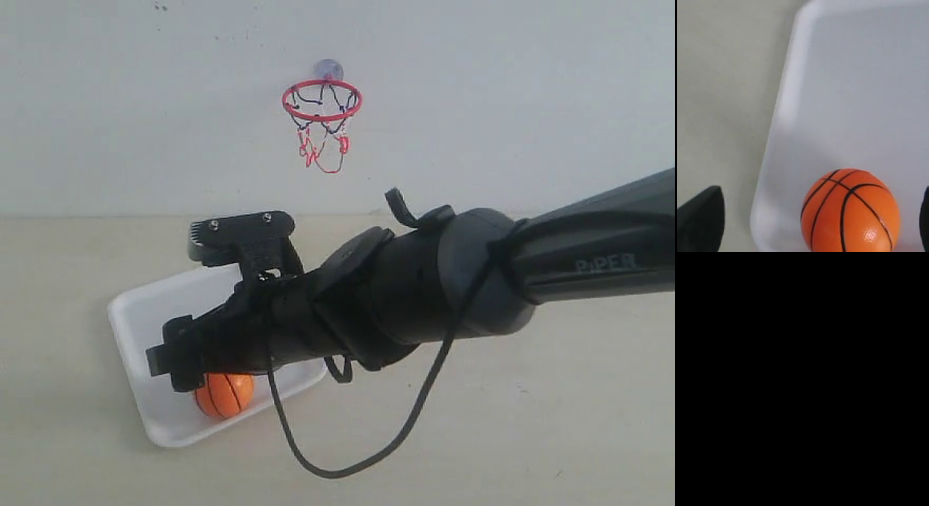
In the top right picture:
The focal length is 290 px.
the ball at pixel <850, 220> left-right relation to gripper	Right
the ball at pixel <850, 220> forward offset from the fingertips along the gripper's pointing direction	0.02 m
